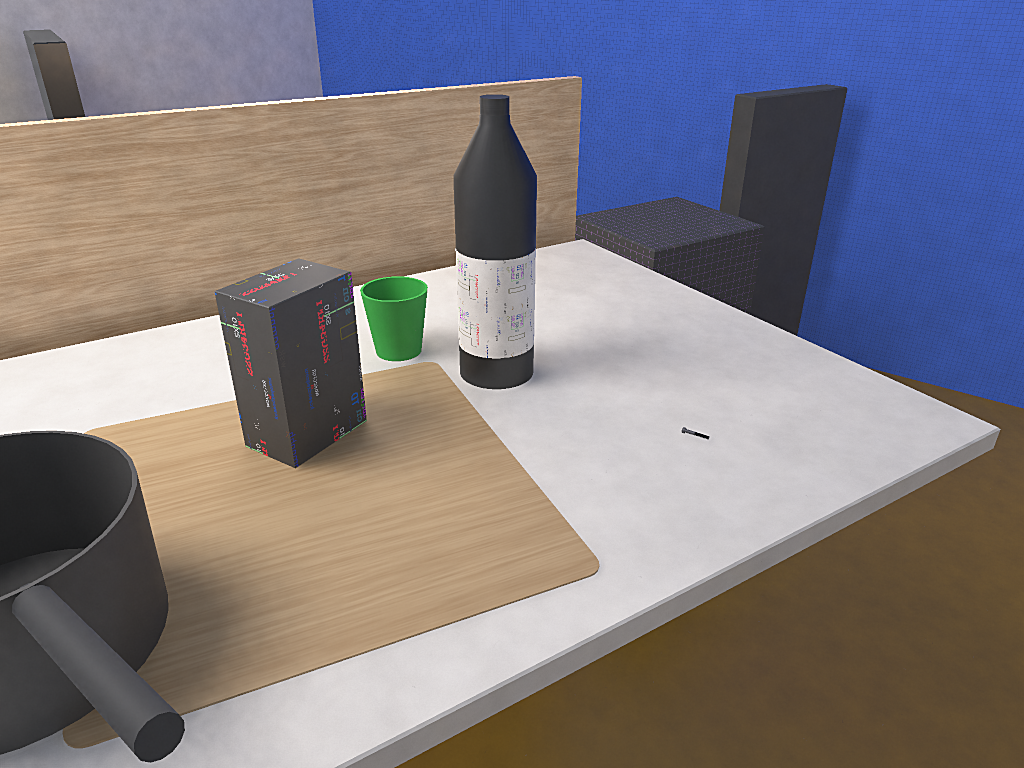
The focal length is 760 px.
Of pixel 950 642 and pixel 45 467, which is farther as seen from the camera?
pixel 950 642

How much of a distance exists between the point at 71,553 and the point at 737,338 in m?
0.777

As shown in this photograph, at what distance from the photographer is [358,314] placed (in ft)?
3.469

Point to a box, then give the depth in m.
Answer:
(294, 358), 0.693 m

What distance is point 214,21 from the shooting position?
3349mm

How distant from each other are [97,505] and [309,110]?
647 millimetres

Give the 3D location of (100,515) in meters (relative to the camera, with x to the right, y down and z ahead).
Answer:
(-0.328, 0.105, 0.608)

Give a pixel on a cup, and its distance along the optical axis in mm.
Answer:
(396, 317), 896 mm

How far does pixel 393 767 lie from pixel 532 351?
1.628ft

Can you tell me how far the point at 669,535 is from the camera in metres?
0.653

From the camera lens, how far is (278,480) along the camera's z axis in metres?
0.717

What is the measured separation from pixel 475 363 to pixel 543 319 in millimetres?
209

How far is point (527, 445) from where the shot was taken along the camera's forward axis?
2.536ft

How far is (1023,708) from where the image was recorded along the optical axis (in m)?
1.540

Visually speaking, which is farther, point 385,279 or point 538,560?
point 385,279

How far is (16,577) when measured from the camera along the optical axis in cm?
59.7

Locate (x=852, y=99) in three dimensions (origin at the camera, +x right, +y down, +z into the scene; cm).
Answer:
(112.2, -93.8, 251.2)

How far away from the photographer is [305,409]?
0.723 meters

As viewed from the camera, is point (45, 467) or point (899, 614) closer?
point (45, 467)
